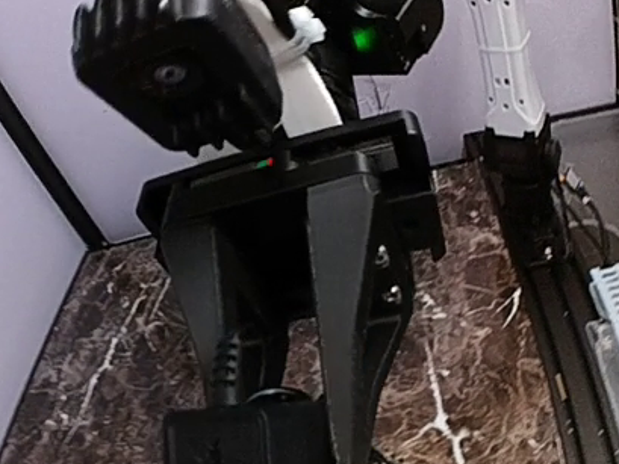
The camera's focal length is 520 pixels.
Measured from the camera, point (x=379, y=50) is 244 mm away.
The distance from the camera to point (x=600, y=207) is 609 mm.
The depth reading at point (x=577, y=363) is 473 mm.
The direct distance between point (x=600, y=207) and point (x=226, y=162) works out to 600 mm.
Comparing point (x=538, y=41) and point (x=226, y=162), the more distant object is point (x=538, y=41).
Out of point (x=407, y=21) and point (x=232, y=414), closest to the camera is point (x=232, y=414).
